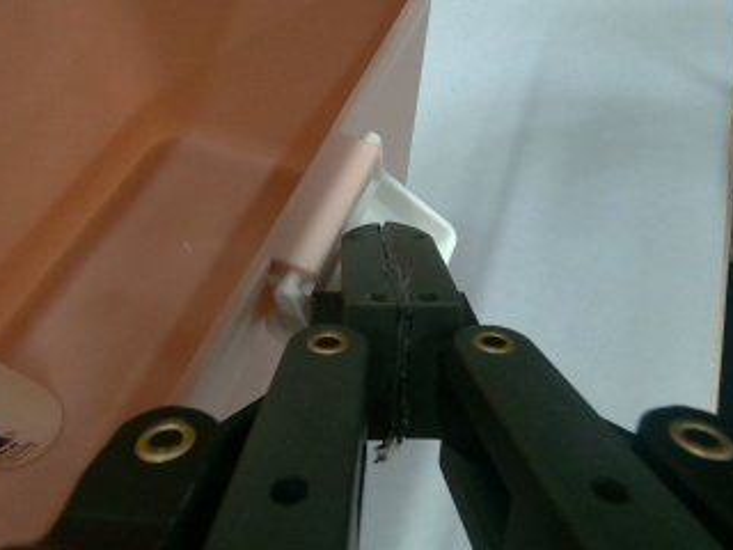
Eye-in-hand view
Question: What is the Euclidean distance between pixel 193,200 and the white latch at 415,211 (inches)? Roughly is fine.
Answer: 7 inches or so.

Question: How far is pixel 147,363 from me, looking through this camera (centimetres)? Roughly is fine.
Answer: Its depth is about 21 centimetres.

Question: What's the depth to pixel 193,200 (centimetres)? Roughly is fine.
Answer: Close to 25 centimetres.

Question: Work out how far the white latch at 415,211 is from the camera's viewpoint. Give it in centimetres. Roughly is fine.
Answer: I'd say 11 centimetres.

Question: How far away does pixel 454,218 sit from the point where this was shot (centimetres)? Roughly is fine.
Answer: It's 25 centimetres away.

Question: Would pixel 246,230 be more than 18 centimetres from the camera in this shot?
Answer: yep

